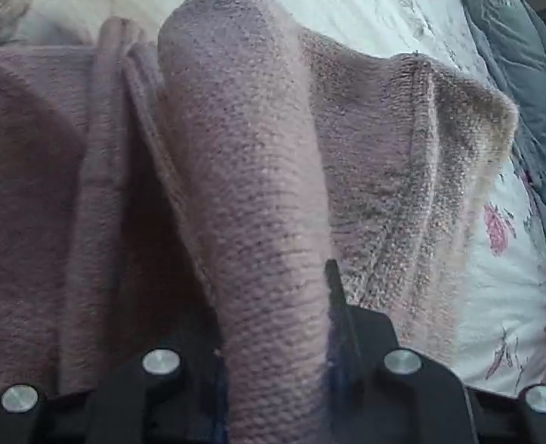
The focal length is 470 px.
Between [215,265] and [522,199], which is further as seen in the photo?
[522,199]

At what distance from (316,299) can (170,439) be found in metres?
0.04

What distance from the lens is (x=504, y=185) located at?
0.70m

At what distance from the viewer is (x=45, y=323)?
12.8 centimetres

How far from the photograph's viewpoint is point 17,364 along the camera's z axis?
0.12 meters

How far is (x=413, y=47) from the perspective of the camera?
0.57 meters

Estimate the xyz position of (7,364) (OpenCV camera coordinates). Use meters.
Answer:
(-0.078, 0.044, 0.117)

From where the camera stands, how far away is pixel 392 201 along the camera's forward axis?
153 mm

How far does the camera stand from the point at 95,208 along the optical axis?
0.456 ft

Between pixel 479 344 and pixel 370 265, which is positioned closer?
pixel 370 265

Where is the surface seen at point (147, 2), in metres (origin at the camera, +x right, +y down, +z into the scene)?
(-0.061, -0.103, 0.198)

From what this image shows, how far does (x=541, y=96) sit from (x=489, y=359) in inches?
28.96

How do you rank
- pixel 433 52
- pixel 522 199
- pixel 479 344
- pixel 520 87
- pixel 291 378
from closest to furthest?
1. pixel 291 378
2. pixel 479 344
3. pixel 433 52
4. pixel 522 199
5. pixel 520 87

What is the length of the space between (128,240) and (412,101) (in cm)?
11.2

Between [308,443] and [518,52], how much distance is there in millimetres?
1126

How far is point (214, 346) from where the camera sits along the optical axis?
0.09m

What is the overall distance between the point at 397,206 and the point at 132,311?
9.3 cm

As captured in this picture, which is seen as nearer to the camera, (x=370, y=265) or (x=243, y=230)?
(x=243, y=230)

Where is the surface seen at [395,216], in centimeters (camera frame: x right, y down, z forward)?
(4.1, -0.1, 15.3)

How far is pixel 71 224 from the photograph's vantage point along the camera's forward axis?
0.14 metres

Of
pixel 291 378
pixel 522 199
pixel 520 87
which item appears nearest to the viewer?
pixel 291 378

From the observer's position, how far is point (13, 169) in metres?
0.12
